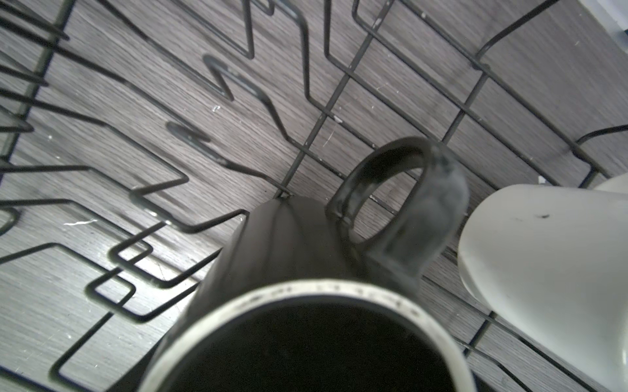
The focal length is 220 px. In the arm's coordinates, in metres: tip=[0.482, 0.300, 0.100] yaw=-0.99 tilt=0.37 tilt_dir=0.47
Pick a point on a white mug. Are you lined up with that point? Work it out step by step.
White mug: pixel (543, 258)
Spot straight below the gripper: (293, 257)
Error right in the image ≈ 0.121 m
Error up in the image ≈ 0.021 m
Image right, in the arm's axes = (cos(yaw), sin(yaw)) = (cos(-0.99), sin(-0.99)) = (0.549, -0.836)
Image up, in the arm's axes = (-sin(yaw), cos(yaw)) = (0.836, 0.549)
Move = error right · image right + error up · image up = 0.121 · (0.549, -0.836) + 0.021 · (0.836, 0.549) = (0.084, -0.090) m
Target = tip + move = (0.482, 0.300) + (0.084, -0.090) = (0.566, 0.210) m
Length of the move = √(0.084² + (-0.090)²) = 0.123 m
Lined up (within 0.02 m)? 0.123 ≥ 0.02, so no
